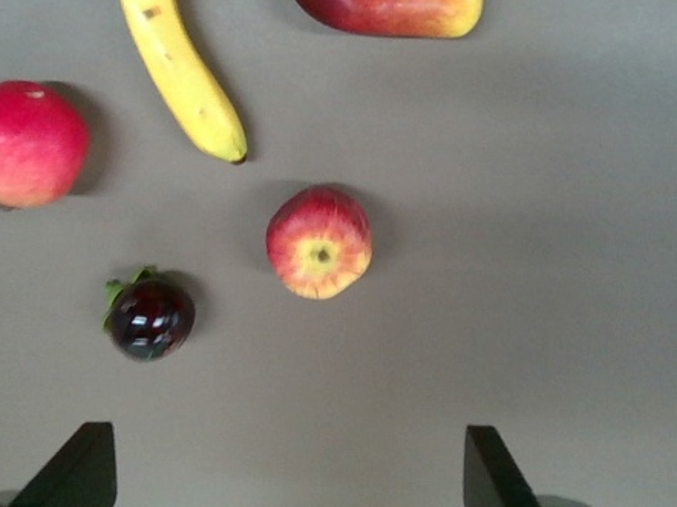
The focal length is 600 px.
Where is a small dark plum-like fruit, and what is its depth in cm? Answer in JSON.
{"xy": [149, 320], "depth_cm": 41.2}
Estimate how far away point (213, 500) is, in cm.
52.2
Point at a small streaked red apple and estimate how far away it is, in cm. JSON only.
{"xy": [319, 239], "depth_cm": 37.3}
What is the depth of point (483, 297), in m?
0.451
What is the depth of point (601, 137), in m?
0.409
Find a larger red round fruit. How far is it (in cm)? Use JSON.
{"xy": [23, 141], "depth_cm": 35.6}
